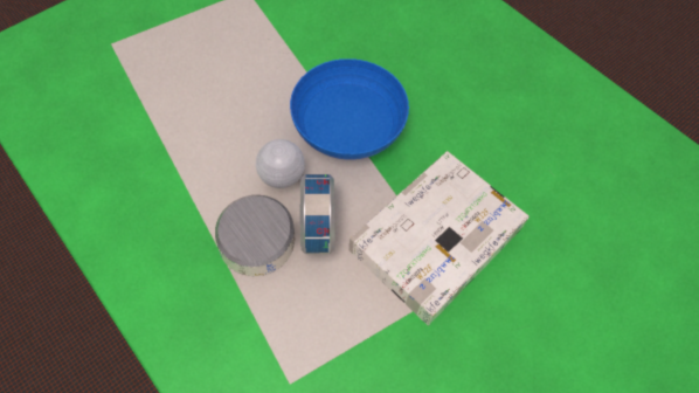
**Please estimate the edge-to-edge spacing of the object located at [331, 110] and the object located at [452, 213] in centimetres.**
5

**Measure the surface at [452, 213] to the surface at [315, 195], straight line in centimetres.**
16

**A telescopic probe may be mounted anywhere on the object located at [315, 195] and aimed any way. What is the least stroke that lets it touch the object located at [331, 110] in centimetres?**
4

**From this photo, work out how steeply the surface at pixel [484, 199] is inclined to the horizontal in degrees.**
0

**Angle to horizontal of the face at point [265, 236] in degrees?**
0

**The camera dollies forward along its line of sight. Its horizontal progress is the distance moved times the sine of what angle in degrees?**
29

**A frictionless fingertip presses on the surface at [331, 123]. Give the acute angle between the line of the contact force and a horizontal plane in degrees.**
90

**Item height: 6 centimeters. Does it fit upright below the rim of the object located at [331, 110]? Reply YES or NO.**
NO

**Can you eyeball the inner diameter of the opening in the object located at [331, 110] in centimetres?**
14

